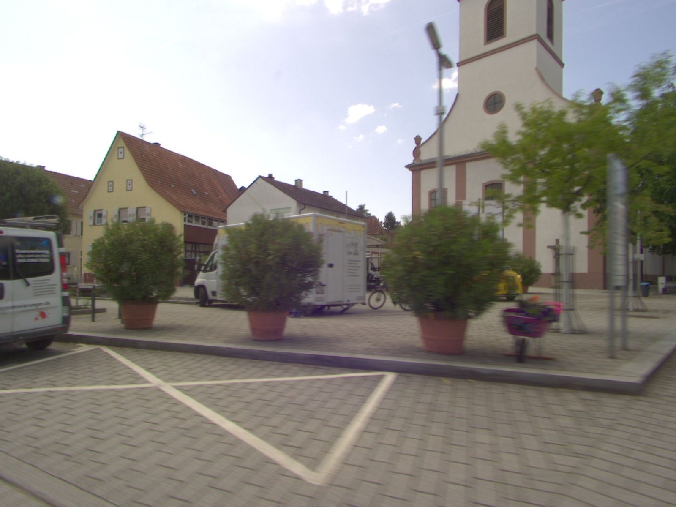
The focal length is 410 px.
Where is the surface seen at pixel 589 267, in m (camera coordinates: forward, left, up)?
(31.71, -18.50, -1.01)

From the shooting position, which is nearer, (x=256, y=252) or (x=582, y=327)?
(x=256, y=252)

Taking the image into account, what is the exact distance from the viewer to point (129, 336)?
22.9 feet

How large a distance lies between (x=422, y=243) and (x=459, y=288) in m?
0.91

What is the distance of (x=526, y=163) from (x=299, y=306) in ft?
18.0

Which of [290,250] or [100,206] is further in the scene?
[100,206]

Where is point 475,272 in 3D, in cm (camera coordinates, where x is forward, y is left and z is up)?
(558, -181, -24)

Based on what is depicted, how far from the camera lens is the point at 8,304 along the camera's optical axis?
5707 mm

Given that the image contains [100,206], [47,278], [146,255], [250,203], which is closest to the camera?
[47,278]

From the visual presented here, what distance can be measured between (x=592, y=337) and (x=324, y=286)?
20.6ft

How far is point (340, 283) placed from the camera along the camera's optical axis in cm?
1228

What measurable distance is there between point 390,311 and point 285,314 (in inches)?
327

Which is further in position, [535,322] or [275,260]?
[275,260]

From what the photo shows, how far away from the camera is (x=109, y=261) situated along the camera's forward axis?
26.0 feet

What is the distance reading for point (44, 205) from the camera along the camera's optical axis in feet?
37.5

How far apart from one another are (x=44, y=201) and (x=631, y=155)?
14.8 m

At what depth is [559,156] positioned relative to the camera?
335 inches

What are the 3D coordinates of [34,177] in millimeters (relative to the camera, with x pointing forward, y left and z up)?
(11514, 8744, 2110)

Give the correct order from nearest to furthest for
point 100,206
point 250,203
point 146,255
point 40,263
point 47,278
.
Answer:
point 47,278 → point 40,263 → point 146,255 → point 250,203 → point 100,206

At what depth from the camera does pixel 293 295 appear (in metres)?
7.19

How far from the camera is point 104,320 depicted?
31.2 ft

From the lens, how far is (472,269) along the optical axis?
219 inches

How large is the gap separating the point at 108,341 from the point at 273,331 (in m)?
2.88
